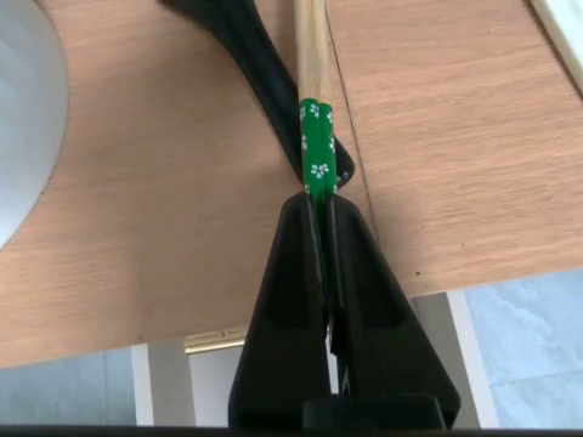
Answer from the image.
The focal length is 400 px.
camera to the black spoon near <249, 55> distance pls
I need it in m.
About 0.175 m
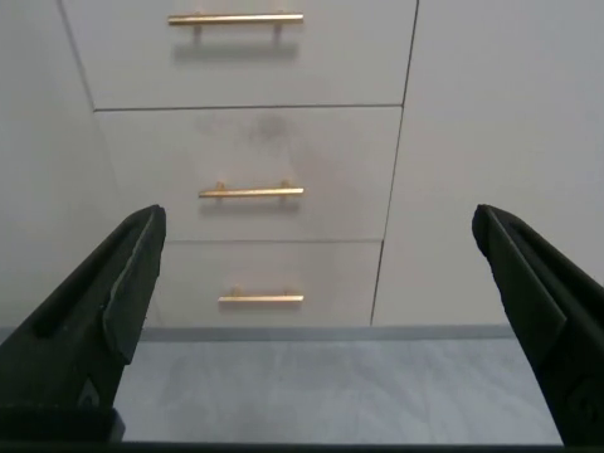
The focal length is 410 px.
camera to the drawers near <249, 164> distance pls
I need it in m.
About 0.600 m
